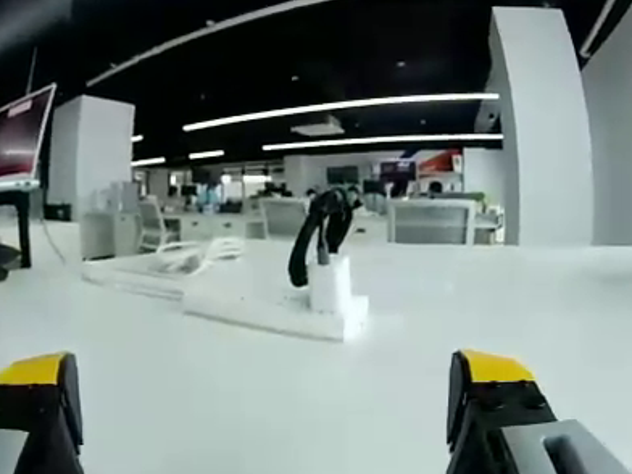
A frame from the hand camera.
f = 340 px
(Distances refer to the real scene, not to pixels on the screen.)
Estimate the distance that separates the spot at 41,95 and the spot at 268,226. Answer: 212.9 centimetres
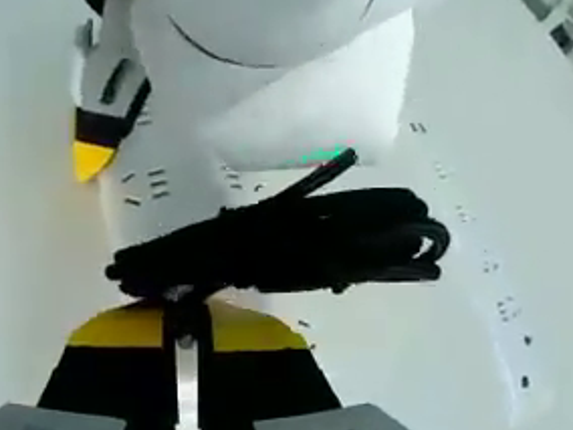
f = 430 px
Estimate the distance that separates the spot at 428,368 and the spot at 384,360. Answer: 3.5 centimetres
